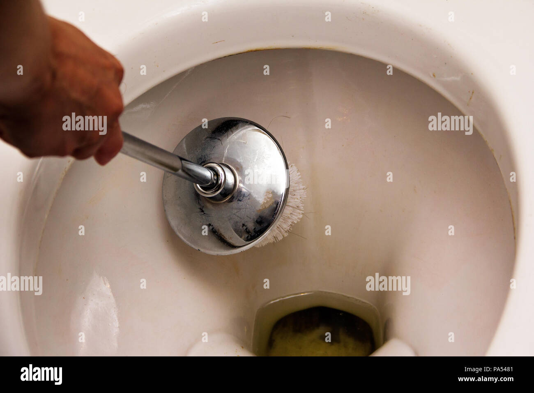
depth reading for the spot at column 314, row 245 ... 63 cm
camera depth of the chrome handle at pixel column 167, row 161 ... 43 cm
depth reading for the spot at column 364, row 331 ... 64 cm
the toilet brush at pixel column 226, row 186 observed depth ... 53 cm
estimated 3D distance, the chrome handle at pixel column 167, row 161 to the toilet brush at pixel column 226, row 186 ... 10 cm
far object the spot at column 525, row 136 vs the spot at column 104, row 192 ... the spot at column 104, row 192
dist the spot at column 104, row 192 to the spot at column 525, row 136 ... 29 cm
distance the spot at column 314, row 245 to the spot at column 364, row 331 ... 9 cm
